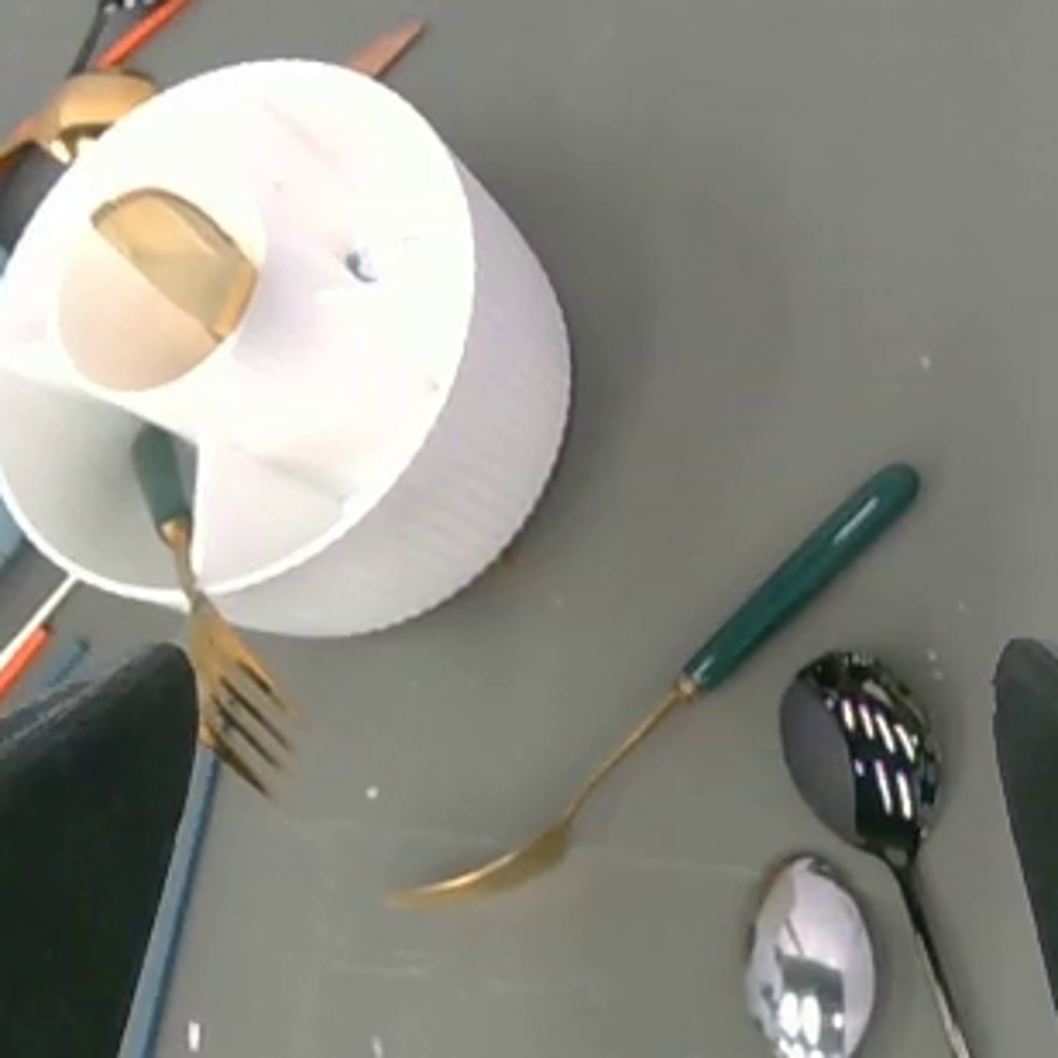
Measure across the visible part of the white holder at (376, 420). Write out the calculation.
Actual size ≈ 16.1 cm
Opposite edges: (6, 274), (565, 417)
Size in the image = √((565 − 6)² + (417 − 274)²) = 577 px
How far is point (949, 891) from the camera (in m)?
0.342
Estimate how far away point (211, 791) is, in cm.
42.0
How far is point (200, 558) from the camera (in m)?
0.330
